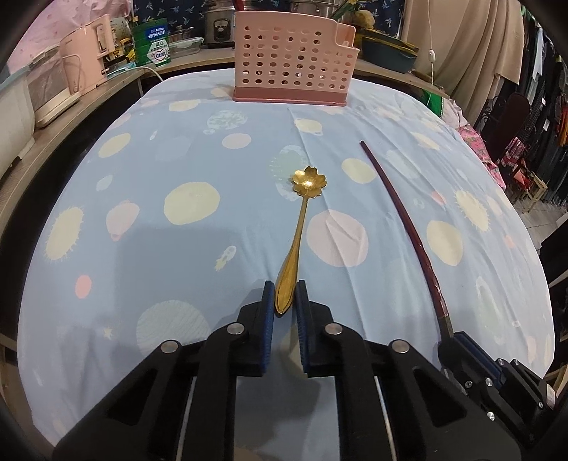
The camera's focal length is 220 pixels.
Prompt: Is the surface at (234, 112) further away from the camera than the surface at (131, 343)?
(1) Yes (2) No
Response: (1) Yes

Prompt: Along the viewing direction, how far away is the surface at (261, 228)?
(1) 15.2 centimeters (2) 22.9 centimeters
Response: (1) 15.2 centimeters

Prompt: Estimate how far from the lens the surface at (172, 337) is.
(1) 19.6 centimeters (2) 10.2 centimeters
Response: (2) 10.2 centimeters

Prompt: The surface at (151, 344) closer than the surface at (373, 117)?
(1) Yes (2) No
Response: (1) Yes

